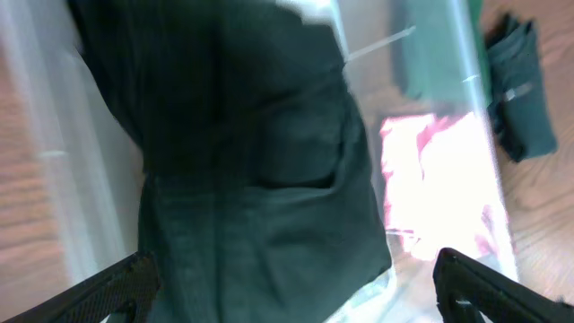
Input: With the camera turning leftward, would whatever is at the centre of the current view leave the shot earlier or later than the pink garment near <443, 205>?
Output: later
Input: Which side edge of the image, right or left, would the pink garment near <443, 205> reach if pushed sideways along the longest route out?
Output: left
